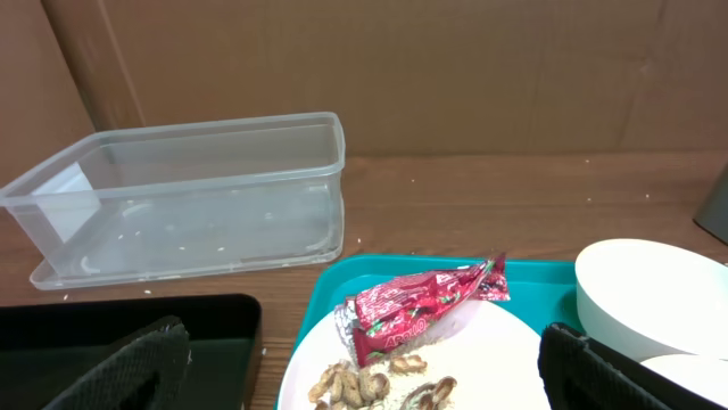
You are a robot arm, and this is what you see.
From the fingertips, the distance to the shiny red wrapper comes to 0.164 meters.
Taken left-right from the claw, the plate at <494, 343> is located 0.097 meters to the right.
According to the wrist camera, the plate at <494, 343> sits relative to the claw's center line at 0.141 meters down.
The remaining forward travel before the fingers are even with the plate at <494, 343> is 0.132 meters.
